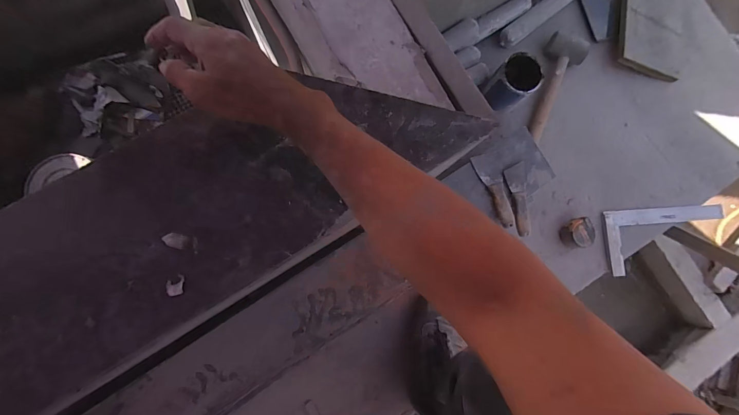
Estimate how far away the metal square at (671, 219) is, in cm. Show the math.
Edge pixels: (603, 224), (724, 214)
Real size parallel to the image plane ≈ 32.1 cm
Size in the image = √((724 - 603)² + (224 - 214)²) = 121 px
Focal length ≈ 330 px
Distance = focal length · real size / size in the image = 330 · 32.1 / 121 = 87.5 cm
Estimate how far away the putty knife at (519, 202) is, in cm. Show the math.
Edge pixels: (513, 165), (526, 236)
Real size parallel to the image plane ≈ 16.8 cm
Size in the image = √((526 - 513)² + (236 - 165)²) = 72 px
Distance = focal length · real size / size in the image = 330 · 16.8 / 72 = 77.0 cm
